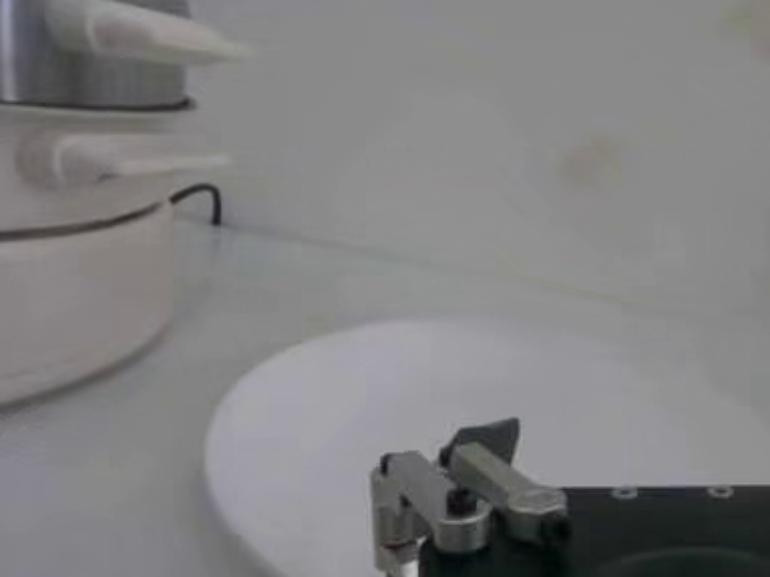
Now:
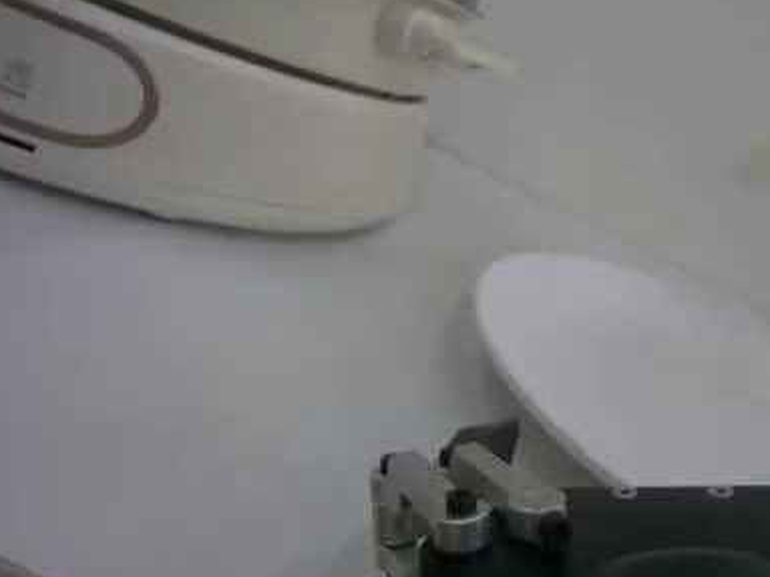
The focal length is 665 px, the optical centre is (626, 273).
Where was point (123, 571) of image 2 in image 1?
out of view
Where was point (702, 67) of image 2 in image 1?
[493, 86]
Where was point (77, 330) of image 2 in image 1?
out of view
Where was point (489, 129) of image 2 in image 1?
[295, 201]
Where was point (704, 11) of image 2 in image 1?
[478, 30]
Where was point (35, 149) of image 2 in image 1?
out of view
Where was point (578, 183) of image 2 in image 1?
[403, 232]
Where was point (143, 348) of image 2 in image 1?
out of view
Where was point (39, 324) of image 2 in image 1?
out of view
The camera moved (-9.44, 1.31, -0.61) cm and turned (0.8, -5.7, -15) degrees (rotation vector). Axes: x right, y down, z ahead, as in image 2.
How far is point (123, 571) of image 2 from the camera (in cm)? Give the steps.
In image 1: out of view, so can't triangulate
Depth by eye ≈ 15.9 cm
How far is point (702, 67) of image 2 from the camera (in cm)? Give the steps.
In image 1: (493, 86)
Lens distortion: small
Corrected for the turn = (493, 86) rotated by (-0.8, 5.7, 15) degrees = (611, 79)
Disparity in x = 611 - 702 = -91 px
Pixels from centre = 611 - 626 = -15 px
Depth = (focal length · move right - pixels from centre · move ahead) / disparity = (665 · (-9.44) - (-15) · (-0.61)) / (-91) = (-6277.6 - 9.15) / (-91) = -6286.75 / (-91) = 69.1 cm
